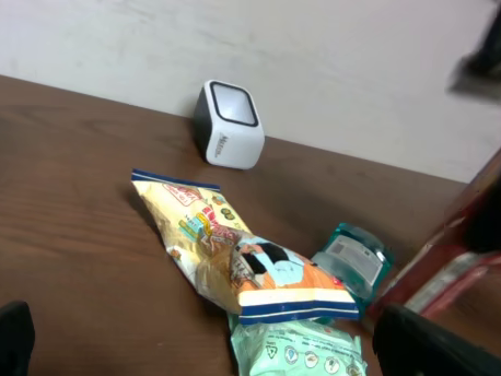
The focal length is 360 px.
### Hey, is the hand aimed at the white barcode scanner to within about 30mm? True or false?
false

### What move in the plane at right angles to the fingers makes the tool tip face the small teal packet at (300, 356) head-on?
right by 73mm, then down by 149mm

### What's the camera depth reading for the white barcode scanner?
around 490mm

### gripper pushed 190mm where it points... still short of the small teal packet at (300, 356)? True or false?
false

